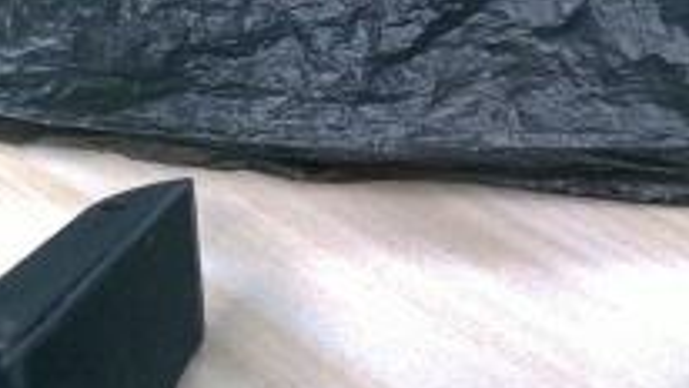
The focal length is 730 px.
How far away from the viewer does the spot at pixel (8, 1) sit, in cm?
About 14.8 cm.
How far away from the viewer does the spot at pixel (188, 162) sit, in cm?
About 14.6 cm.
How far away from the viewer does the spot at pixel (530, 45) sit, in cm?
About 12.3 cm.
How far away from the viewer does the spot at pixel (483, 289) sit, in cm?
About 12.7 cm.
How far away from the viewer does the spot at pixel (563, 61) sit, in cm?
About 12.2 cm.
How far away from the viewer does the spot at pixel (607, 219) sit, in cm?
About 12.9 cm.
